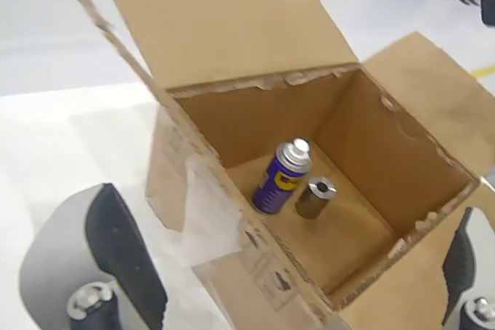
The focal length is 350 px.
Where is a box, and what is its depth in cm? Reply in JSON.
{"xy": [251, 70], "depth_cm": 36.5}
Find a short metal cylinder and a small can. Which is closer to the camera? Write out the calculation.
Short metal cylinder: pixel (318, 193), depth ≈ 45.2 cm
Small can: pixel (289, 163), depth ≈ 39.6 cm
Depths: 39.6 < 45.2
Answer: small can
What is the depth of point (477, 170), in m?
0.44
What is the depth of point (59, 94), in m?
0.44
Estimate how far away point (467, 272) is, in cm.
9.7
